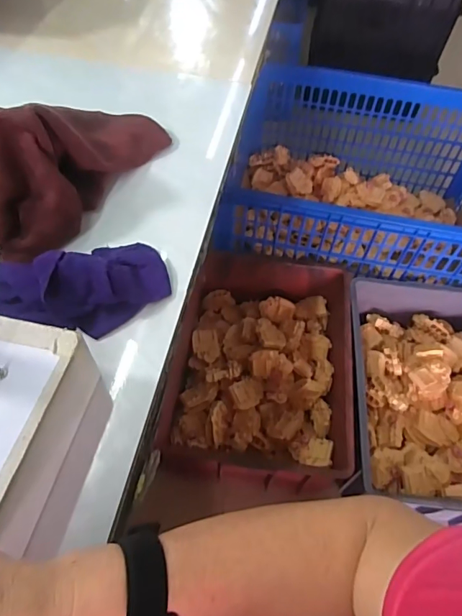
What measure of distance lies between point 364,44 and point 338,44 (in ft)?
0.320

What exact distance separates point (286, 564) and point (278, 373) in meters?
0.761

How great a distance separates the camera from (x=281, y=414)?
40.63 inches

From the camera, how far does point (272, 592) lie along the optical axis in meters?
0.271

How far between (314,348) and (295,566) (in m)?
0.866

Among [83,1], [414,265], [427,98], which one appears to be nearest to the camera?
[83,1]

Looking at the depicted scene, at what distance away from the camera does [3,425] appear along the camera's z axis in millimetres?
303

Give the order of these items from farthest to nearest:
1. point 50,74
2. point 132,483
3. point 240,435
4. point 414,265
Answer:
point 414,265 > point 240,435 > point 50,74 > point 132,483

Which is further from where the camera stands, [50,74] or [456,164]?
[456,164]

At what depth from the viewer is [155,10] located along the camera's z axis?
784 mm

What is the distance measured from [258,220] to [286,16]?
1.190m

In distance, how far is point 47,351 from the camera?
13.08 inches

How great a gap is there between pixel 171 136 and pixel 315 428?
29.65 inches

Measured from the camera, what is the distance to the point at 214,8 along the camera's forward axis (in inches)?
30.90

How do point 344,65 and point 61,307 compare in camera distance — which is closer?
point 61,307

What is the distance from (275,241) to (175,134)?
59.6 centimetres

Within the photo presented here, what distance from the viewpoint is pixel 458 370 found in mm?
1099

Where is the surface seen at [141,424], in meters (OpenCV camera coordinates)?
(-0.074, 0.096, 0.377)

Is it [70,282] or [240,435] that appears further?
[240,435]

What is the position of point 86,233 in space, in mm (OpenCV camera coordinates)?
(-156, -82, 481)

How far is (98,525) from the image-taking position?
331mm

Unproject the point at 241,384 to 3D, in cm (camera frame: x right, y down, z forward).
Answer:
(2.5, 17.9, 104.9)

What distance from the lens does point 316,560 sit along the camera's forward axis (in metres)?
0.278
